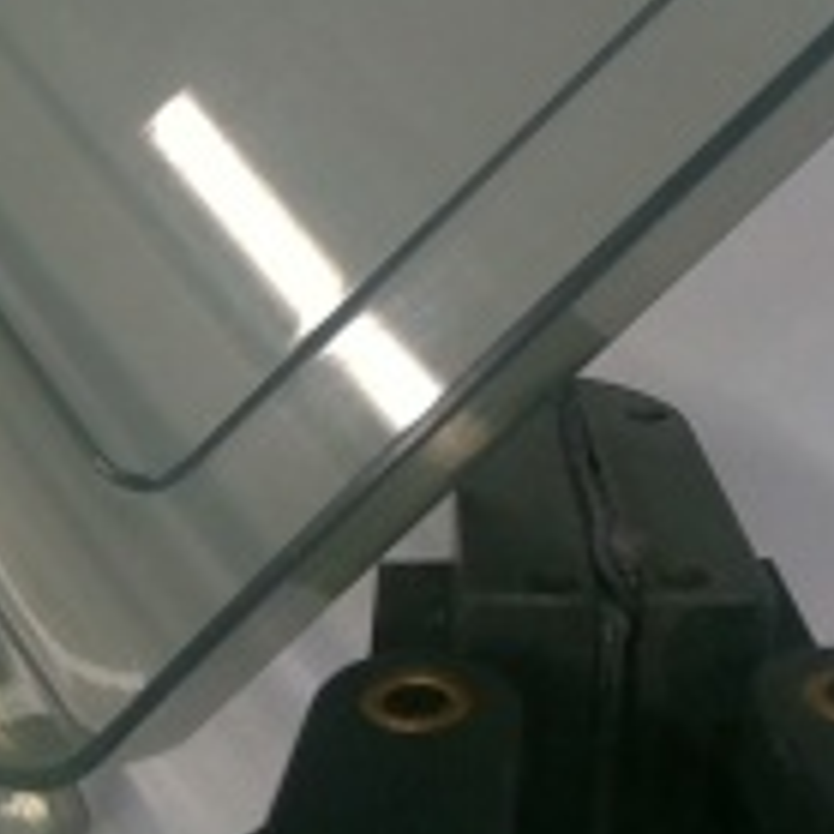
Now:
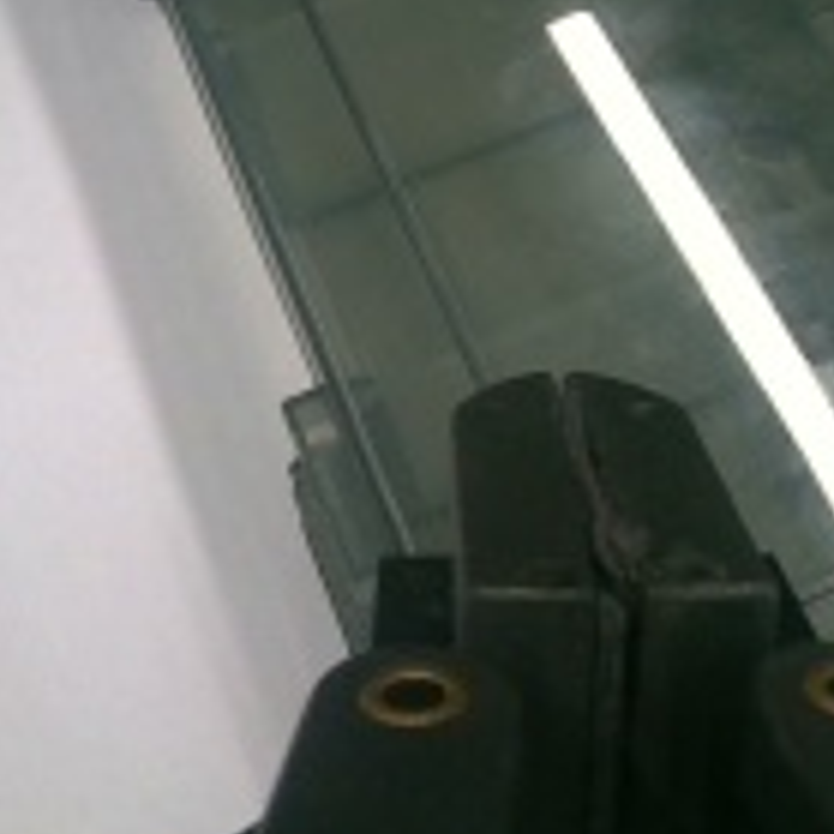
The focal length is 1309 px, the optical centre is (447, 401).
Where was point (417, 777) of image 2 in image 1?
on the gripper
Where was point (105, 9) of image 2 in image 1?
out of view
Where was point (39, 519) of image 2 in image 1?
out of view
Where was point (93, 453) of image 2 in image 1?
out of view
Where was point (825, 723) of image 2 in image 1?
on the gripper
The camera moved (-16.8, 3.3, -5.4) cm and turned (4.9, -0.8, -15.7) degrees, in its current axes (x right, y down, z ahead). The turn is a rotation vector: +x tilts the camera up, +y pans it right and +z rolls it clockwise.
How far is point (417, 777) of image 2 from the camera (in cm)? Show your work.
Same point in image 1: it moves with the camera, so can't triangulate
Estimated depth ≈ 6.5 cm
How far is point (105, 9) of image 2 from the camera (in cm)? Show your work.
Same point in image 1: out of view, so can't triangulate
Estimated depth ≈ 21.2 cm
